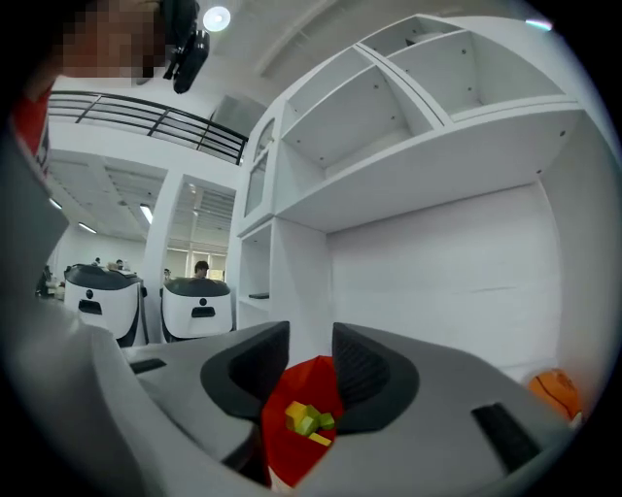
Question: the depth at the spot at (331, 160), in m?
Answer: Maybe 0.548 metres.

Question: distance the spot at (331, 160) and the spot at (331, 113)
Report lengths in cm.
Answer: Around 20.2 centimetres.

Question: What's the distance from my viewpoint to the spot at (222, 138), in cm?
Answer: Close to 204.7 centimetres.

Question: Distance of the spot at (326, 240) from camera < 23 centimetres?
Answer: no

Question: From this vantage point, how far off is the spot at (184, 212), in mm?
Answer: Roughly 2422 millimetres.

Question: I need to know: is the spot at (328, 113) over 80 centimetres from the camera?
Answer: no

